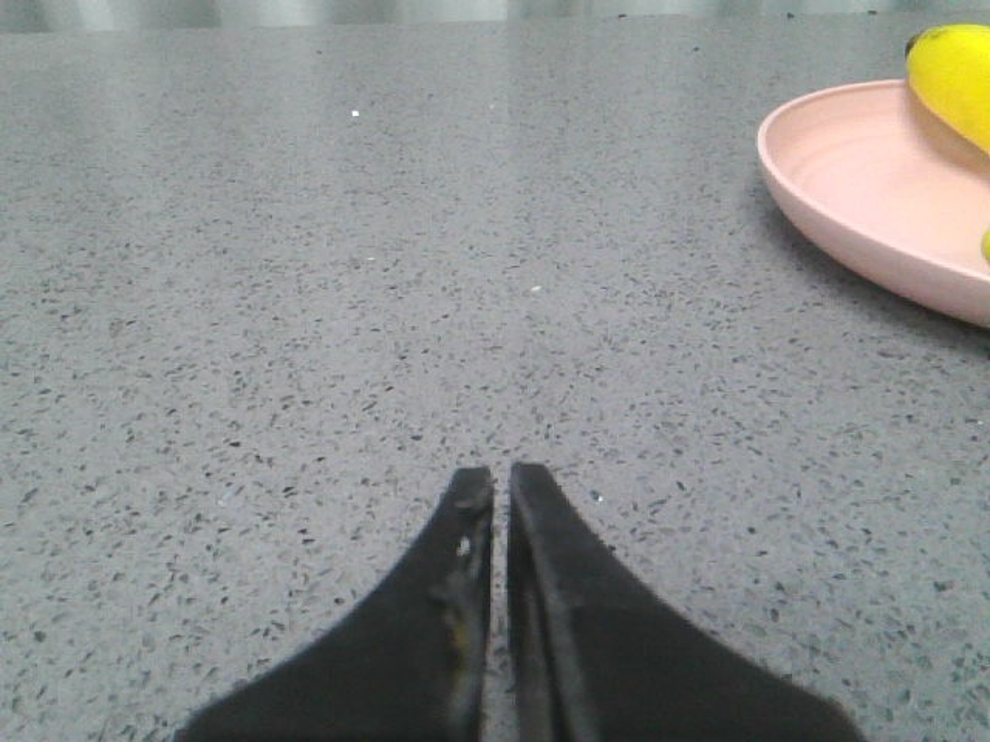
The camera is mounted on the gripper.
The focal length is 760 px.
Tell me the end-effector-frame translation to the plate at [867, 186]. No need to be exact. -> Right 6 inches, then up 1 inch, then forward 9 inches.
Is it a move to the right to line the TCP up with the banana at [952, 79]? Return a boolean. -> True
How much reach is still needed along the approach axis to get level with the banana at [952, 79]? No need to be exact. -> Approximately 9 inches.
